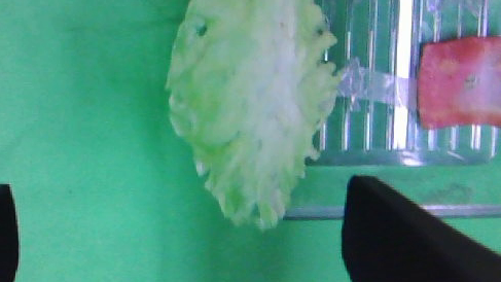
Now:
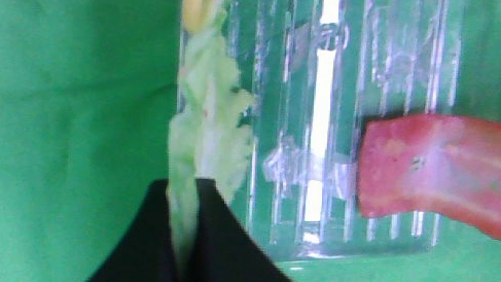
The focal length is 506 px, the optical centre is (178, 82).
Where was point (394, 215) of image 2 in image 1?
[453, 128]
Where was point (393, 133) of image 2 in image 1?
[447, 53]
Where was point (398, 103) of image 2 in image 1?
[451, 30]
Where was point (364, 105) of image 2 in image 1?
[421, 33]
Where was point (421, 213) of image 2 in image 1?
[478, 128]
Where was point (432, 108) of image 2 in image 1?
[483, 34]
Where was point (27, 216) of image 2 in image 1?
[146, 120]
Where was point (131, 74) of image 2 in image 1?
hidden
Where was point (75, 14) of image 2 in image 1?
out of view
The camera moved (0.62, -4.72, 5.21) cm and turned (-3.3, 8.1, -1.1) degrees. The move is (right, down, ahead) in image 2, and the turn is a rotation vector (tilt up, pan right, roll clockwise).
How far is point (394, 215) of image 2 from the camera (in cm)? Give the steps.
Match in image 1: (453, 128)
Lens distortion: small
Corrected for the turn = (453, 128) rotated by (3.3, -8.1, 1.1) degrees = (365, 101)
Disparity in y = 101 − 215 = -114 px
Pixels from centre = 101 − 82 = 19 px
Depth = (focal length × move down − pixels from centre × move ahead) / disparity = (506 × (-4.72) − 19 × 5.21) / (-114) = (-2388.32 − 98.99) / (-114) = -2487.31 / (-114) = 21.8 cm
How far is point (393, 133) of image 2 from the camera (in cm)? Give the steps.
Match in image 1: (447, 53)
Lens distortion: small
Corrected for the turn = (447, 53) rotated by (3.3, -8.1, 1.1) degrees = (363, 30)
Disparity in y = 30 − 133 = -103 px
Pixels from centre = 30 − 82 = -52 px
Depth = (focal length × move down − pixels from centre × move ahead) / disparity = (506 × (-4.72) − (-52) × 5.21) / (-103) = (-2388.32 − (-270.92)) / (-103) = -2117.4 / (-103) = 20.6 cm
